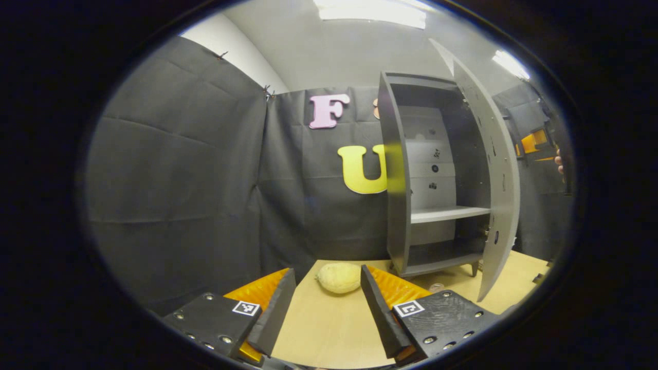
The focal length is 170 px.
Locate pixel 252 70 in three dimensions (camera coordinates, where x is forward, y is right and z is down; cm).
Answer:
(130.4, -88.8, -155.2)

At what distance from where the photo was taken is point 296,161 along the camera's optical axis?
102.8 centimetres

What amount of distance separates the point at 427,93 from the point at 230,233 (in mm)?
1308

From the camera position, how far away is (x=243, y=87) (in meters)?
0.864

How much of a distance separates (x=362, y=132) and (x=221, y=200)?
0.958 metres

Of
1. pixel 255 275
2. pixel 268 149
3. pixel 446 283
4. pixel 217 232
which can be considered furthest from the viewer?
pixel 268 149

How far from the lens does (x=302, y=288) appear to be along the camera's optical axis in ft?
1.917

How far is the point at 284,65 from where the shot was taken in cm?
172.8

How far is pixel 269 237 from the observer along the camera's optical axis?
100.6 centimetres

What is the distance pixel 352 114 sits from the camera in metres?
1.047

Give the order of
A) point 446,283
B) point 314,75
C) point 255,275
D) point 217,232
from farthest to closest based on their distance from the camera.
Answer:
point 314,75, point 255,275, point 217,232, point 446,283

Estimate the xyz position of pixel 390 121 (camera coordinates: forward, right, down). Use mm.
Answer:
(587, 253, -302)

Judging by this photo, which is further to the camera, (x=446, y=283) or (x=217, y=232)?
(x=217, y=232)

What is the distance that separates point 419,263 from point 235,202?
37.76 inches

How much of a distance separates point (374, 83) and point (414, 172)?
2.283m

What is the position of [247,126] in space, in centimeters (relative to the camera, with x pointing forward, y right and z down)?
(94.4, -54.8, -46.2)

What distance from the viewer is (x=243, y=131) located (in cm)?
91.0

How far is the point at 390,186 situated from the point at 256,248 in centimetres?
88.7

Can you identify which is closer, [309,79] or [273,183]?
[273,183]

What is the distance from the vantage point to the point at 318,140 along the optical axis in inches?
40.39

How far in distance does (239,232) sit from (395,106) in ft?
3.336

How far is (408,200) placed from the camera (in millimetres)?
471
